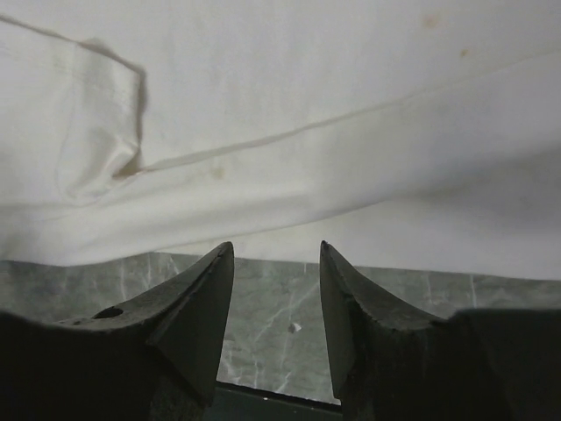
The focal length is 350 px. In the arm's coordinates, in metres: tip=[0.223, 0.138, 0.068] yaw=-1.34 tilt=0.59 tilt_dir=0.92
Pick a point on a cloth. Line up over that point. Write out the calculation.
Cloth: pixel (388, 131)
Where the gripper would land: (318, 203)
Error right in the picture ≈ 0.034 m
Error up in the picture ≈ 0.044 m
Picture right, in the arm's axes = (cos(yaw), sin(yaw)) = (cos(-1.34), sin(-1.34)) = (0.229, -0.973)
Picture up, in the arm's axes = (-sin(yaw), cos(yaw)) = (0.973, 0.229)
Move = error right × picture right + error up × picture up = 0.034 × (0.229, -0.973) + 0.044 × (0.973, 0.229) = (0.051, -0.023) m
Target = tip + move = (0.223, 0.138) + (0.051, -0.023) = (0.274, 0.115) m
Length of the move = √(0.051² + (-0.023)²) = 0.056 m
Lined up before the move (within 0.02 m)? 0.056 ≥ 0.02, so no
